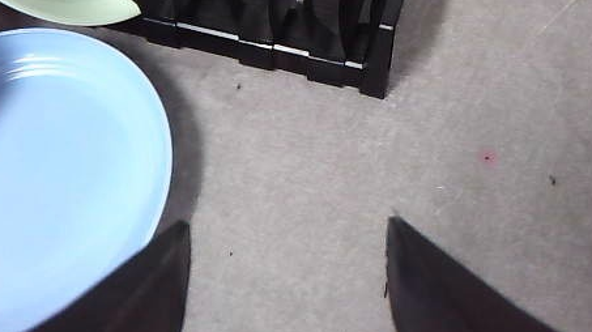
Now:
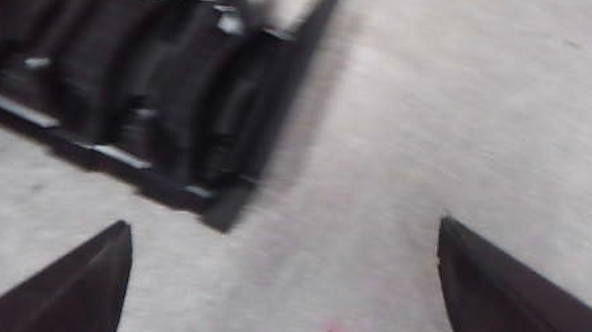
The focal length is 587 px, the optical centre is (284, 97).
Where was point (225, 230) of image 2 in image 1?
[382, 96]
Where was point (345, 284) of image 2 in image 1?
[492, 120]
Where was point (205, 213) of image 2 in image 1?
[363, 83]
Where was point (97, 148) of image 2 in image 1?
[274, 47]
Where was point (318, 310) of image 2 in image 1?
[471, 142]
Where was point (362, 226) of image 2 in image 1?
[499, 75]
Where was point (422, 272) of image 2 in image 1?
[562, 102]
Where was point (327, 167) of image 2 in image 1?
[459, 36]
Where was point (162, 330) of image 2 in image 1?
[348, 170]
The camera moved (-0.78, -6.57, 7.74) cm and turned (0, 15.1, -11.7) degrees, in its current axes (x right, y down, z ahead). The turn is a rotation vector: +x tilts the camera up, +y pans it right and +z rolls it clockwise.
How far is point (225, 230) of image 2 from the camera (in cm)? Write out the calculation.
Same point in image 1: (382, 96)
Lens distortion: small
Corrected for the turn = (382, 96) rotated by (0, -15.1, 11.7) degrees = (225, 100)
Parallax in y = 100 - 230 = -130 px
Pixels from centre = 100 - 97 = 3 px
Depth = (focal length * move down - pixels from centre * move ahead) / parallax = (587 * (-6.57) - 3 * 7.74) / (-130) = (-3856.59 - 23.22) / (-130) = -3879.81 / (-130) = 29.8 cm
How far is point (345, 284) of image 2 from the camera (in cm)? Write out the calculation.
Same point in image 1: (492, 120)
Lens distortion: small
Corrected for the turn = (492, 120) rotated by (0, -15.1, 11.7) degrees = (322, 143)
Parallax in y = 143 - 284 = -141 px
Pixels from centre = 143 - 97 = 46 px
Depth = (focal length * move down - pixels from centre * move ahead) / parallax = (587 * (-6.57) - 46 * 7.74) / (-141) = (-3856.59 - 356.04) / (-141) = -4212.63 / (-141) = 29.9 cm
